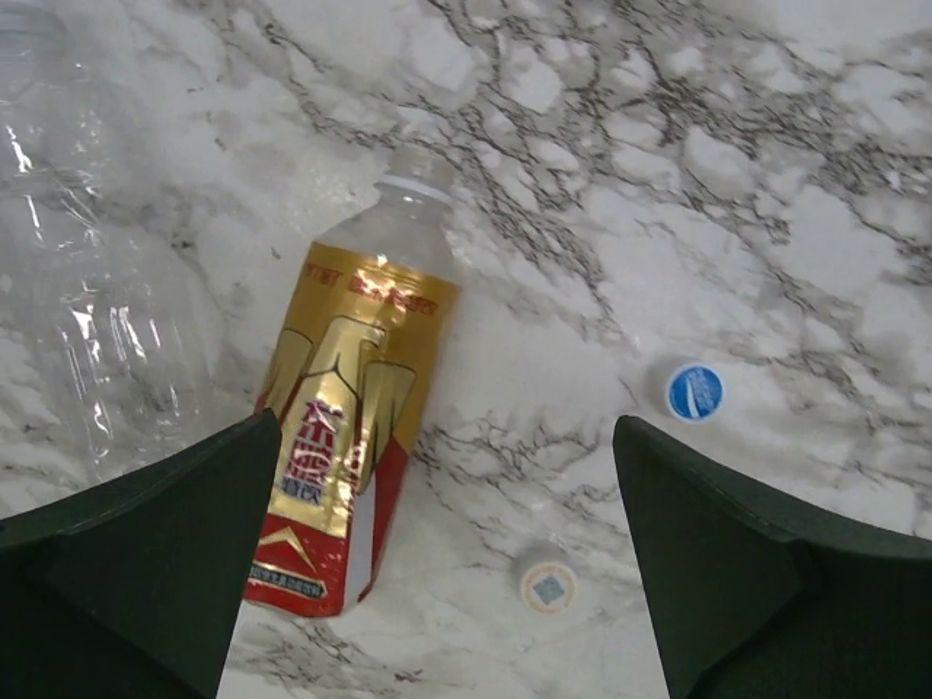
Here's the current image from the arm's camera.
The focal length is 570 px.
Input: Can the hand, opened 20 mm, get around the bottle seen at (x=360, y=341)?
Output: no
